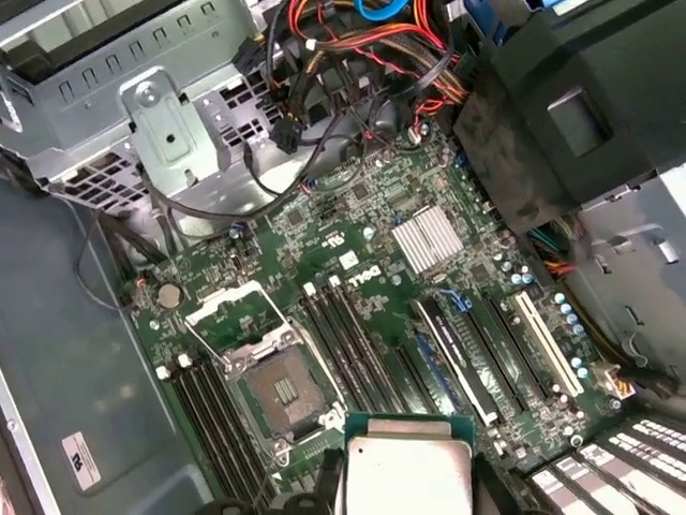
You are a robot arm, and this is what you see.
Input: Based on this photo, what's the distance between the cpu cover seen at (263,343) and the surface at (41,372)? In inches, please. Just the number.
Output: 5.9
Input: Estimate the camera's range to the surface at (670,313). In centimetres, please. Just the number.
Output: 24.5
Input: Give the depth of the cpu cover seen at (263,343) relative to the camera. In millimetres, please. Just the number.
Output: 340
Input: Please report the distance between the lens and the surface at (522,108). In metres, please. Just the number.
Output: 0.235
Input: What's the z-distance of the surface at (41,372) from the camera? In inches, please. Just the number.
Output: 9.3
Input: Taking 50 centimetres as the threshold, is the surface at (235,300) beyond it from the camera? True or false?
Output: false
